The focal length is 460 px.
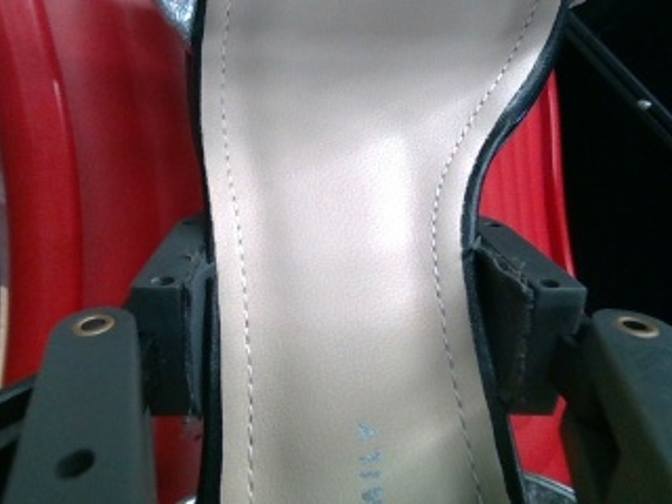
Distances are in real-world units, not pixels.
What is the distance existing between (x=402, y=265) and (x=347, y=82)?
0.039 m

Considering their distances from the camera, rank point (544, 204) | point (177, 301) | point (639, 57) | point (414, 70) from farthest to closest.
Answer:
point (639, 57)
point (544, 204)
point (414, 70)
point (177, 301)

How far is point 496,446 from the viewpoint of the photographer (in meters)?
0.082

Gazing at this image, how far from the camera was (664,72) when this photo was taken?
3.080 ft

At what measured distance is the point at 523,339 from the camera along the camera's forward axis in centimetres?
7.8

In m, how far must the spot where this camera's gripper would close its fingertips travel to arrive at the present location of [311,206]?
0.019

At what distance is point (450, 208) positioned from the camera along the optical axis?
92 millimetres

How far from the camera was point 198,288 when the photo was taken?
3.01 inches

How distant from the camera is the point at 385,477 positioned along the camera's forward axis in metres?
0.077

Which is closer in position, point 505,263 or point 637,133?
point 505,263

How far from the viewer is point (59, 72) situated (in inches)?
3.74

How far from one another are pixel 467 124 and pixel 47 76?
8.8 centimetres

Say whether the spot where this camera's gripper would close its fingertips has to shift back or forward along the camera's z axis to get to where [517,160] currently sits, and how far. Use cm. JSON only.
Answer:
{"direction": "forward", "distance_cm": 14.0}

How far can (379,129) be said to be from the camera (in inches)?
3.67

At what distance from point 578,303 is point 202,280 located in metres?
0.063

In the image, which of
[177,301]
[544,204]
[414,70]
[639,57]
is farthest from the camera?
[639,57]

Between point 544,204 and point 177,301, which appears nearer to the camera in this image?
point 177,301

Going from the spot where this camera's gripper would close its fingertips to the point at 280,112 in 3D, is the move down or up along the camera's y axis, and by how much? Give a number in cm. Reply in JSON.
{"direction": "up", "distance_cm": 2.3}

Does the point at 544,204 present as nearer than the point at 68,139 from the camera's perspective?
No

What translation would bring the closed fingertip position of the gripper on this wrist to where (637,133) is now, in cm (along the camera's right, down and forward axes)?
(62.1, -24.0, 86.3)

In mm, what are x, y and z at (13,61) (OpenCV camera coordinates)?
(-66, -39, 89)

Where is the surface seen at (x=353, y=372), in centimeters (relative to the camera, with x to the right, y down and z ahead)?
(0.3, 2.2, 8.2)

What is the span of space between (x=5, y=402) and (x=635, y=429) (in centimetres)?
8.5

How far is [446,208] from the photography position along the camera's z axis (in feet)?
0.300

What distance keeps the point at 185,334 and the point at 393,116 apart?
0.059 metres

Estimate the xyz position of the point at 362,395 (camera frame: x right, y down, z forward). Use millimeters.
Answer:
(5, 25, 81)

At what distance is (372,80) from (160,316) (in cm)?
6.1
